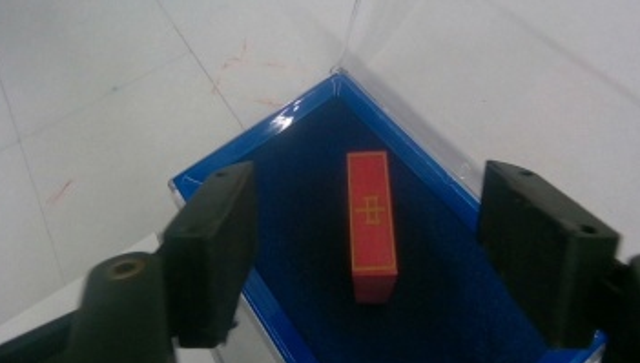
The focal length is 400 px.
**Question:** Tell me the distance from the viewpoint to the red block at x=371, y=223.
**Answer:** 0.091 metres

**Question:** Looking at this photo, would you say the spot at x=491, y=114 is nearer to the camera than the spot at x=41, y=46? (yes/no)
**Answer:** yes

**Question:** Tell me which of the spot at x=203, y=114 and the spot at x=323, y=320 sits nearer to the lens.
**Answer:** the spot at x=323, y=320

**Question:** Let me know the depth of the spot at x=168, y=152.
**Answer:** 0.180 metres

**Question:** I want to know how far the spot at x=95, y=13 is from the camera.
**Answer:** 0.227 metres

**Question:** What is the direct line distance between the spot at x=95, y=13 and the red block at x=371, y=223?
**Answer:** 0.222 metres

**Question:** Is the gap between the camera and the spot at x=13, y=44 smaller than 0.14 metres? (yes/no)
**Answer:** no

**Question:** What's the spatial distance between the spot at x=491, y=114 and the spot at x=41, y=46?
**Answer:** 0.238 metres

